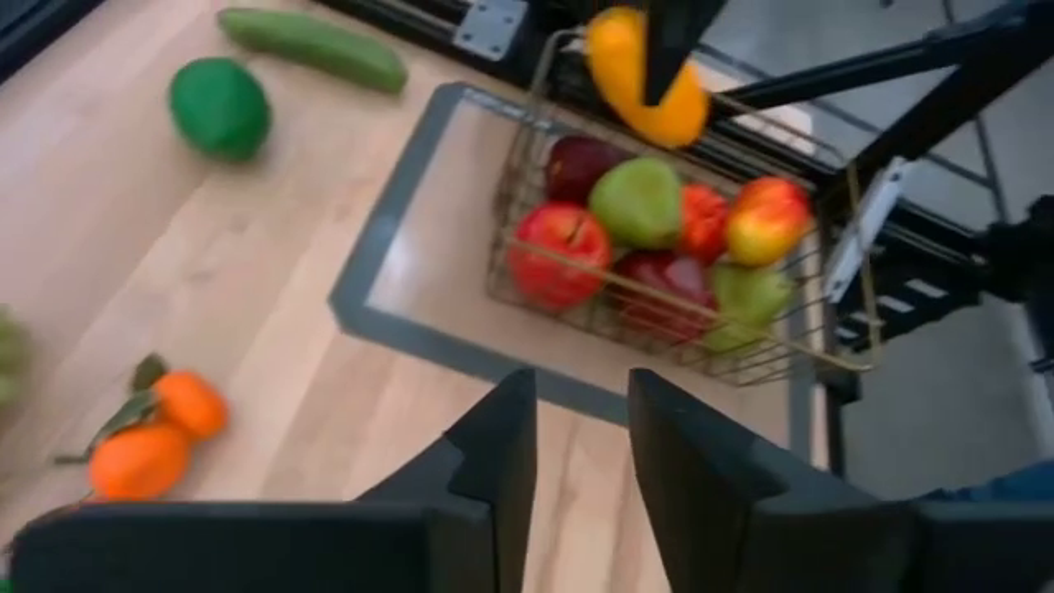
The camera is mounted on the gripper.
If a scanner read this picture from top to bottom, which of the matte green pear seen at (634,196) or the green ball-shaped fruit seen at (218,99) would get scanned first?
the green ball-shaped fruit
Would denying that the matte green pear seen at (634,196) is to the left of the green ball-shaped fruit seen at (218,99) be a mistake?
no
From the camera, which is not to the left of the other, the green ball-shaped fruit seen at (218,99) or the matte green pear seen at (634,196)?
the matte green pear
